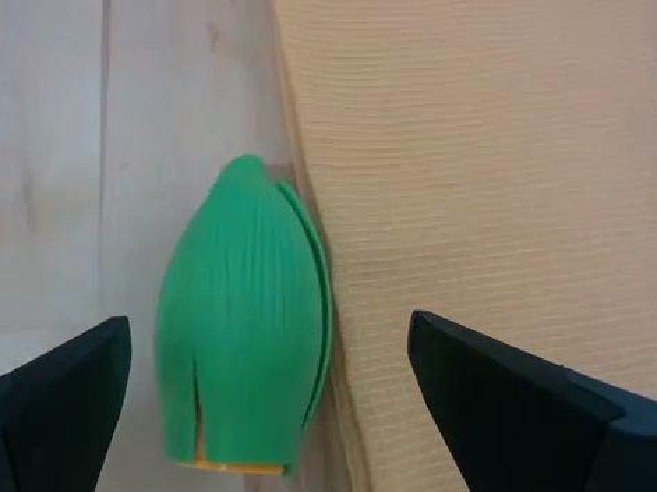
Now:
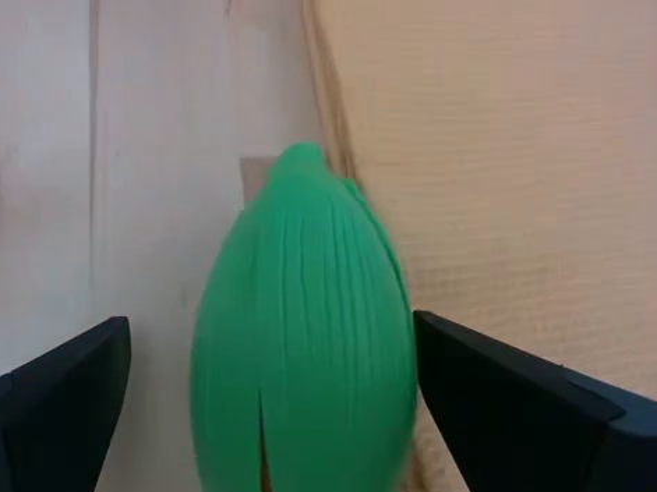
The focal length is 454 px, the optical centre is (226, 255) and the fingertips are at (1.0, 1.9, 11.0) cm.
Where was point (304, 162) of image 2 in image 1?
[243, 170]
